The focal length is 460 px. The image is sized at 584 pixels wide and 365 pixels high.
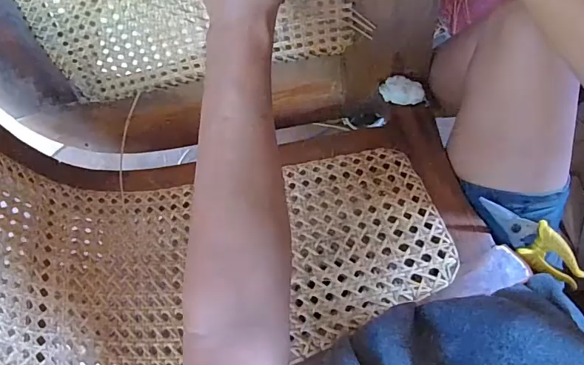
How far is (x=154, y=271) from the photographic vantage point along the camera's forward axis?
44.6cm

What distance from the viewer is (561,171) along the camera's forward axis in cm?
42.0

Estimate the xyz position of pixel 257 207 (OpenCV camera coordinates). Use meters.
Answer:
(-0.024, 0.017, 0.311)

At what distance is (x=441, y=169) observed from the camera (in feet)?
1.587

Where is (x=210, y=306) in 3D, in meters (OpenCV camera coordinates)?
(-0.055, 0.083, 0.295)

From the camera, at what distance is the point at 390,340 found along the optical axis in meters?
0.322

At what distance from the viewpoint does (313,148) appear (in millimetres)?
519

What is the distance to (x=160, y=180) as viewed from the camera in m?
0.521

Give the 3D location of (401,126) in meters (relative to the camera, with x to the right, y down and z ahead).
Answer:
(0.128, -0.066, 0.522)

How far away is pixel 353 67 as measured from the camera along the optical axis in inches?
20.29

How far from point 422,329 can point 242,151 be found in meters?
0.196

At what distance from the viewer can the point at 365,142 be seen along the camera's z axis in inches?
20.26

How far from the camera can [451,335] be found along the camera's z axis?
0.320 meters
